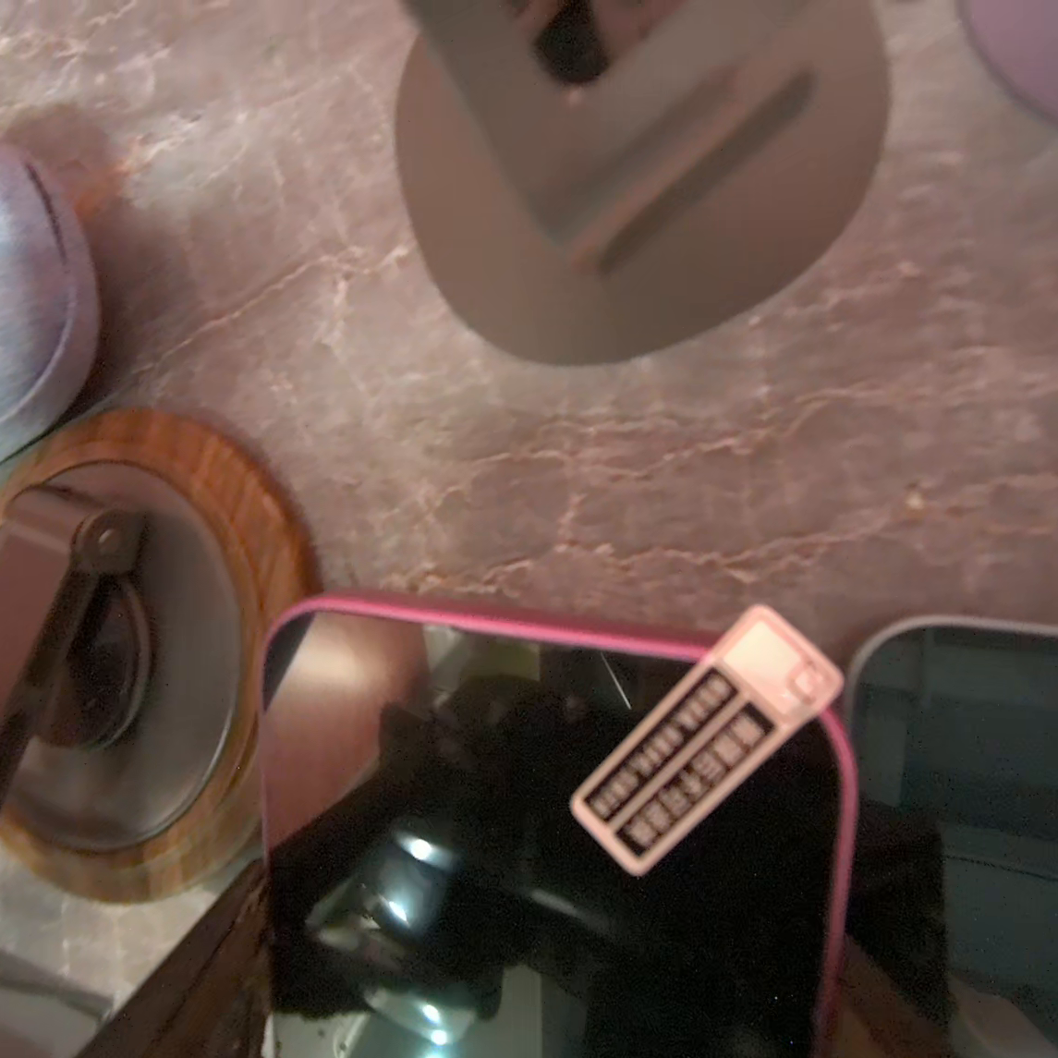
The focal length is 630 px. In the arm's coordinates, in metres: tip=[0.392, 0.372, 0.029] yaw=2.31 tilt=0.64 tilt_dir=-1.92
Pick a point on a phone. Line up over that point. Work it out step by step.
Phone: at (484, 967)
Going straight down, the gripper lands at: (494, 894)
Offset right in the image: about 0.004 m
Offset up in the image: about -0.001 m
Image right, in the arm's axes = (cos(yaw), sin(yaw)) = (cos(2.31), sin(2.31)) = (-0.674, 0.739)
Image up, in the arm's axes = (-sin(yaw), cos(yaw)) = (-0.739, -0.674)
Move = offset right * image right + offset up * image up = 0.004 * (-0.674, 0.739) + (-0.001) * (-0.739, -0.674) = (-0.002, 0.004) m
New position = tip + move = (0.392, 0.372) + (-0.002, 0.004) = (0.390, 0.376) m
Length of the move = sqrt((-0.002)^2 + 0.004^2) = 0.004 m
Lined up before the move (within 0.02 m)? 0.004 < 0.02, so yes
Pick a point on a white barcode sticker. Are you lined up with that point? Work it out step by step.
White barcode sticker: at (761, 683)
Going straight down, the gripper lands at: (494, 894)
Offset right in the image: about 0.037 m
Offset up in the image: about 0.034 m
Image right, in the arm's axes = (cos(yaw), sin(yaw)) = (cos(2.31), sin(2.31)) = (-0.674, 0.739)
Image up, in the arm's axes = (-sin(yaw), cos(yaw)) = (-0.739, -0.674)
Move = offset right * image right + offset up * image up = 0.037 * (-0.674, 0.739) + 0.034 * (-0.739, -0.674) = (-0.050, 0.004) m
New position = tip + move = (0.392, 0.372) + (-0.050, 0.004) = (0.342, 0.376) m
Length of the move = sqrt((-0.050)^2 + 0.004^2) = 0.050 m
Lined up (within 0.02 m)? 0.050 >= 0.02, so no
